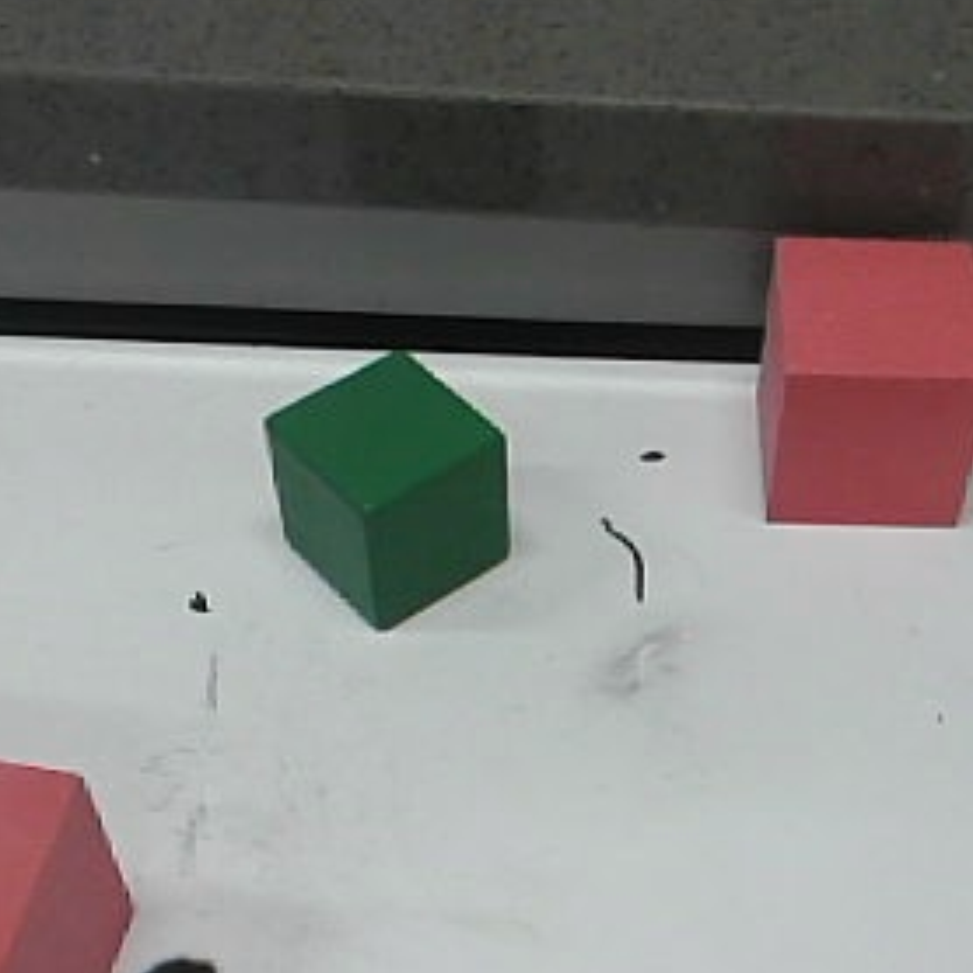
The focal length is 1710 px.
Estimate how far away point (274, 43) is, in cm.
49.1
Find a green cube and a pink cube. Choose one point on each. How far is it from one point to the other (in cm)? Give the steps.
Green cube: at (383, 460), depth ≈ 45.6 cm
Pink cube: at (880, 337), depth ≈ 47.8 cm
Offset across the image ≈ 14.0 cm
Depth offset = 47.8 - 45.6 = 2.2 cm
Distance = √(offset across the image² + depth offset²) = √(14.0² + 2.2²) = 14.2 cm
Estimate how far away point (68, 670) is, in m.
0.471
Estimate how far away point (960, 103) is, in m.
0.491
